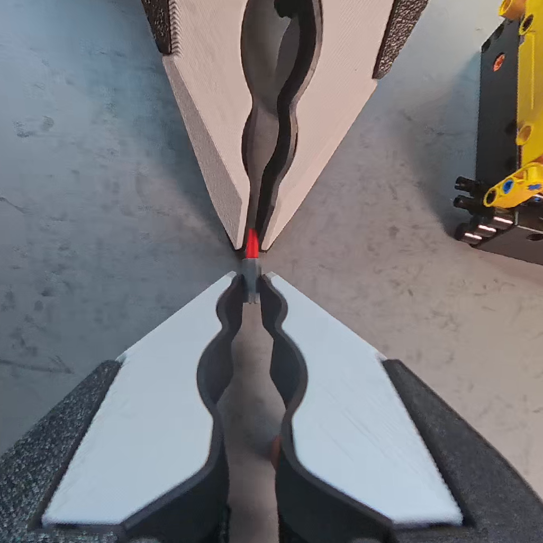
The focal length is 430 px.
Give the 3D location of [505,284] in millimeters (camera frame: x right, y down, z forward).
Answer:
(99, 8, 185)

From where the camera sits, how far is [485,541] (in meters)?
0.06

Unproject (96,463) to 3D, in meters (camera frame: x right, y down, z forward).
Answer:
(-0.029, 0.033, 0.067)

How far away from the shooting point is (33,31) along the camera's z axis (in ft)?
0.56

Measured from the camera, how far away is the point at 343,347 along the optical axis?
0.321ft

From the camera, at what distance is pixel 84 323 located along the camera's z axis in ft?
0.46

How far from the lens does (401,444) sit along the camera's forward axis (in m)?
0.07

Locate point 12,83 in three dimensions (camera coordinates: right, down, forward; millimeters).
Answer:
(-95, -67, 162)

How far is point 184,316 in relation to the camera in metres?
0.11

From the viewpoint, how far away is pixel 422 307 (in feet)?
0.57

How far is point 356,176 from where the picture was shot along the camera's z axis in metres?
0.18

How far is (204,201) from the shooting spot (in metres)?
0.17
